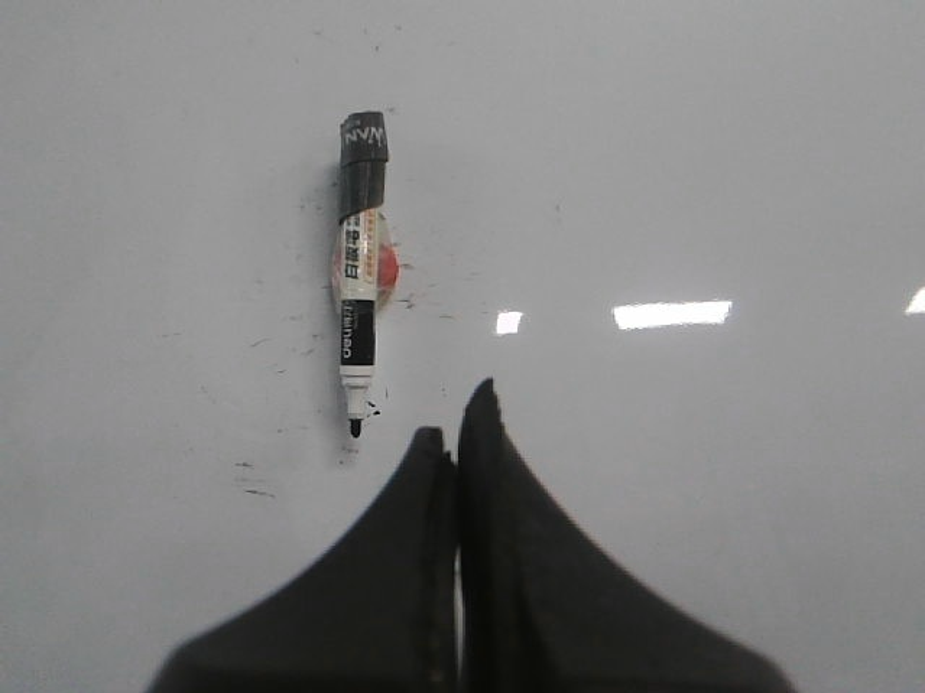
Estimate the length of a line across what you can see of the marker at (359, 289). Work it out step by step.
Actual span ≈ 13.8 cm
Edges: (355, 436), (365, 112)
Span in pixels = √((365 − 355)² + (436 − 112)²) = 324 px
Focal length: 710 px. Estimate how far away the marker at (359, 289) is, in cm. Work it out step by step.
Distance from the camera = focal length × actual span ÷ span in pixels = 710 × 13.8 ÷ 324 = 30.2 cm
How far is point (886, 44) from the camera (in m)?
0.34
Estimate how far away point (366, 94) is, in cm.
33.7
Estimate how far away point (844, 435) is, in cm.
31.3
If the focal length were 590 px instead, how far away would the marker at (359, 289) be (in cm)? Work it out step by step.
Distance from the camera = focal length × actual span ÷ span in pixels = 590 × 13.8 ÷ 324 = 25.1 cm
